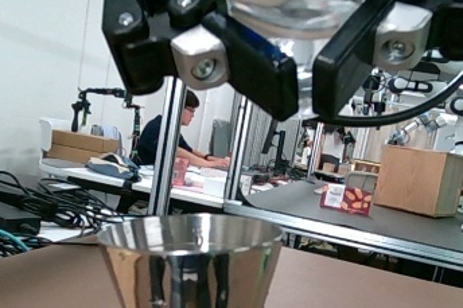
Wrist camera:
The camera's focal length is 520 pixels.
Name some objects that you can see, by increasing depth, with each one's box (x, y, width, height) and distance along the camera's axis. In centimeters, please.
1. red box: [320, 184, 53, 33]; 239.8 cm
2. brown cardboard box: [47, 144, 55, 20]; 255.7 cm
3. brown cardboard box: [52, 129, 69, 26]; 257.8 cm

